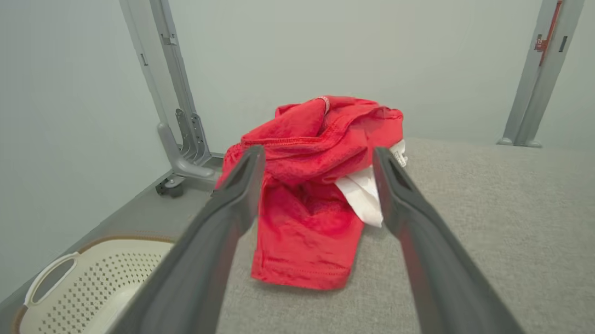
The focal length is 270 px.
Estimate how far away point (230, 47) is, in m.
0.808
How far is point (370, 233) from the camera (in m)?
0.281
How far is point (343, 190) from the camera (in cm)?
28.6
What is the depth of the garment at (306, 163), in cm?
26.6
